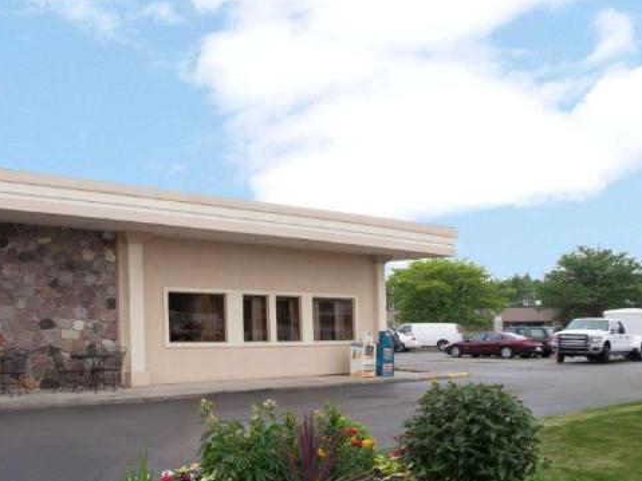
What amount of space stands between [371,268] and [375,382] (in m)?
4.52

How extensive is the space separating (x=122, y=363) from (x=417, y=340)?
115 feet

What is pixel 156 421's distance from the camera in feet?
49.1

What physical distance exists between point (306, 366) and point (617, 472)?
1677cm

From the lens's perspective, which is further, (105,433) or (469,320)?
(469,320)

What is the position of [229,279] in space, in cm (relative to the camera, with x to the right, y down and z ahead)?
(-225, 95, 2409)

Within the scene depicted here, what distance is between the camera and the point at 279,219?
908 inches

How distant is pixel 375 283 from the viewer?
28.0 m

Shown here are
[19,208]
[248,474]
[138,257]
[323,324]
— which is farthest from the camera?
[323,324]

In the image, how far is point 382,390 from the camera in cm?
2154

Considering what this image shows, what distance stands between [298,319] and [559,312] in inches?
2038

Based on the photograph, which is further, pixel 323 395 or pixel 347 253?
pixel 347 253

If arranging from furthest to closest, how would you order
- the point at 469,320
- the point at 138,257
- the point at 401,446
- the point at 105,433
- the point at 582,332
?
the point at 469,320, the point at 582,332, the point at 138,257, the point at 105,433, the point at 401,446

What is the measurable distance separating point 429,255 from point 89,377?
36.4ft

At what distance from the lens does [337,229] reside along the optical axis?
24611mm

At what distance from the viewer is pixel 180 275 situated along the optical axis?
22978 mm

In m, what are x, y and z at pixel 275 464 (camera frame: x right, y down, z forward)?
(-0.31, 1.55, 6.77)

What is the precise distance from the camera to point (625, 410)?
1542 centimetres

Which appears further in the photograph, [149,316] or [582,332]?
[582,332]

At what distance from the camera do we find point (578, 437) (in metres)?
11.9

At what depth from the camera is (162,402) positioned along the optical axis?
1851cm

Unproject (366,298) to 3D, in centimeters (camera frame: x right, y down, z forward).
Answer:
(135, 166, 2776)

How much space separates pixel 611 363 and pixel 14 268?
2529 cm
